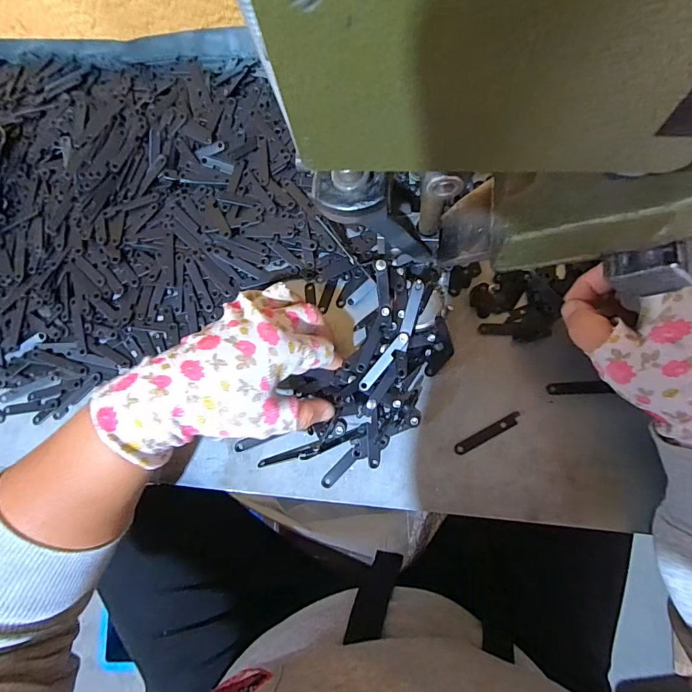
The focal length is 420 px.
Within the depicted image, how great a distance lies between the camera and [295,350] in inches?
10.35

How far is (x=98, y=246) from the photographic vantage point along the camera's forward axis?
0.363m

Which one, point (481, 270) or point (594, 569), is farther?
point (594, 569)

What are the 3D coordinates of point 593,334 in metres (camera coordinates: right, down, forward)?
(0.151, -0.007, 0.253)

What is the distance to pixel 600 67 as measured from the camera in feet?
0.249

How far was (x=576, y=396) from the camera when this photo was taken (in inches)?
12.21

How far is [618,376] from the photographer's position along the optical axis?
0.247 metres

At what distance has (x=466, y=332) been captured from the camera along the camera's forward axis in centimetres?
33.0

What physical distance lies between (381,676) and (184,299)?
1.026 feet

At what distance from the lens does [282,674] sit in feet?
0.910

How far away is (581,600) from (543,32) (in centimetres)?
54.3

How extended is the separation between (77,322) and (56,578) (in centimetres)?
20.4

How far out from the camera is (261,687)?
26.7cm

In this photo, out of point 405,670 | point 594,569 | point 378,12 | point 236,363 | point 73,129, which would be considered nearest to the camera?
point 378,12

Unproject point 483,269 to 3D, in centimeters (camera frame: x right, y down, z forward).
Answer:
(11.2, -6.2, 34.0)

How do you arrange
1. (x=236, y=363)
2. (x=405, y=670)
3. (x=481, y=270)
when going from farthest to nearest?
1. (x=481, y=270)
2. (x=405, y=670)
3. (x=236, y=363)

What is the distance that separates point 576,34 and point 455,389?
27.0cm

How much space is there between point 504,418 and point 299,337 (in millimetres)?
165

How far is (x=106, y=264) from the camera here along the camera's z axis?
362 mm

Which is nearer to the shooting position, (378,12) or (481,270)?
(378,12)

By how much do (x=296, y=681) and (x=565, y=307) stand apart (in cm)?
30.4

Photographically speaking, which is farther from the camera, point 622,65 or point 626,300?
point 626,300

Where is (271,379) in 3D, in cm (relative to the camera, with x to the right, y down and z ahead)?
(-4.6, 2.0, 25.5)
